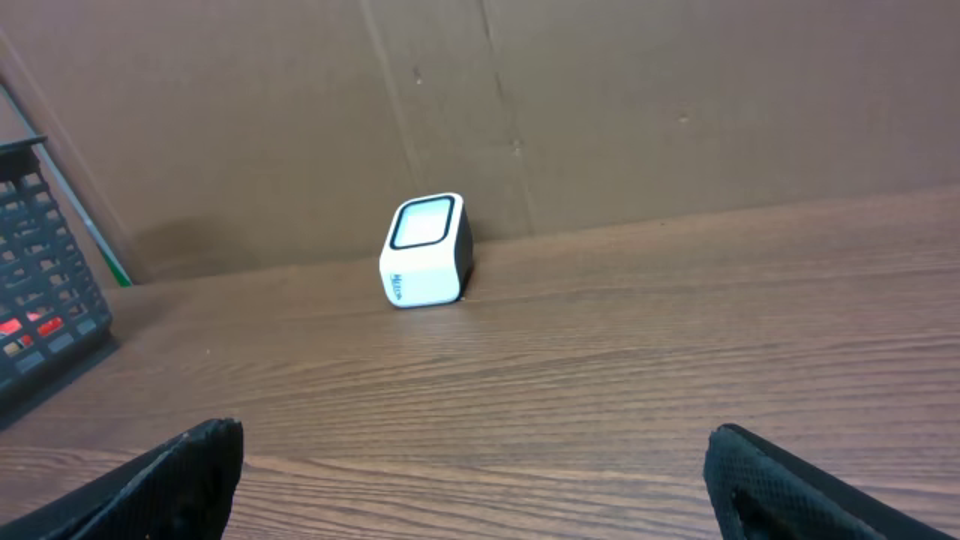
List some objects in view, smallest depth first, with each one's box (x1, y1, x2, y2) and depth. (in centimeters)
1. white box: [380, 194, 472, 308]; 52.2 cm
2. gray plastic basket: [0, 136, 111, 404]; 57.9 cm

